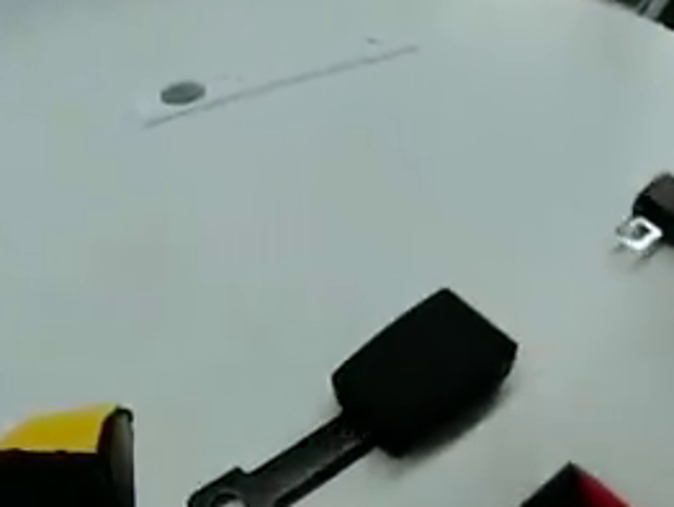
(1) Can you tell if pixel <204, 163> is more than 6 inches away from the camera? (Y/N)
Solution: Y
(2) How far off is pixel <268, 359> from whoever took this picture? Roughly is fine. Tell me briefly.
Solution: Seen from the camera, pixel <268, 359> lies at a depth of 10 inches.
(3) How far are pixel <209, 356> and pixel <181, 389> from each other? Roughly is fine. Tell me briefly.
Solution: In the real scene, pixel <209, 356> and pixel <181, 389> are separated by 1 inch, point to point.
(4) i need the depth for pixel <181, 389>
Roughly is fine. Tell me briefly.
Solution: Seen from the camera, pixel <181, 389> lies at a depth of 10 inches.
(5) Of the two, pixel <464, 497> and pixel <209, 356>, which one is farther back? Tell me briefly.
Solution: Of the two, pixel <464, 497> and pixel <209, 356>, the farther is pixel <209, 356>.
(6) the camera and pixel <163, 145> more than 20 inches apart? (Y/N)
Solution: N
